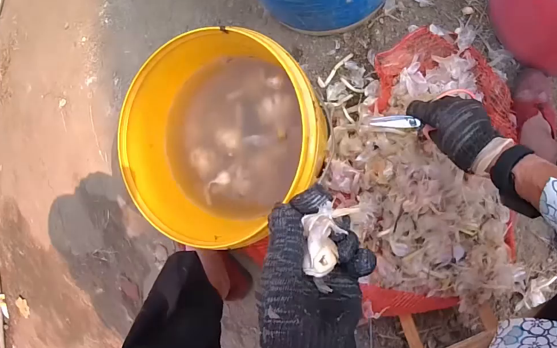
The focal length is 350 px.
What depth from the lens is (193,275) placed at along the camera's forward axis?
1.528 feet

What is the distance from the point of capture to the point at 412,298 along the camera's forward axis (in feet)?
1.725

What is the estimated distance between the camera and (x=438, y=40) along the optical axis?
0.545 m

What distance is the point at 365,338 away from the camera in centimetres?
61.6

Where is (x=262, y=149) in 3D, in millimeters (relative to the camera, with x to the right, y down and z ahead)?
(-24, -34, 509)

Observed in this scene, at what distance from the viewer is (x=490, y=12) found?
508mm

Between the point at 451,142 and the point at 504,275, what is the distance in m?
0.283

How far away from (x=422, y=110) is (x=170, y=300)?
401 mm

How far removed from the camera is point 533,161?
1.006ft

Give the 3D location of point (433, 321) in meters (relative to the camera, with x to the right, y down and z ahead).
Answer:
(0.282, 0.288, 0.586)

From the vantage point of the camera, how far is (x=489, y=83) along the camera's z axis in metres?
0.524

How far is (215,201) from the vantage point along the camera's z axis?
0.531 meters

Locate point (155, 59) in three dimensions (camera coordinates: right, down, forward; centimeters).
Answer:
(-16.6, -14.2, 41.9)

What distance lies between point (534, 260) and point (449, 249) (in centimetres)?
20.1

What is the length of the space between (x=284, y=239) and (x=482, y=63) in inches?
20.02

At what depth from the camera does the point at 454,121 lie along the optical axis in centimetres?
37.9
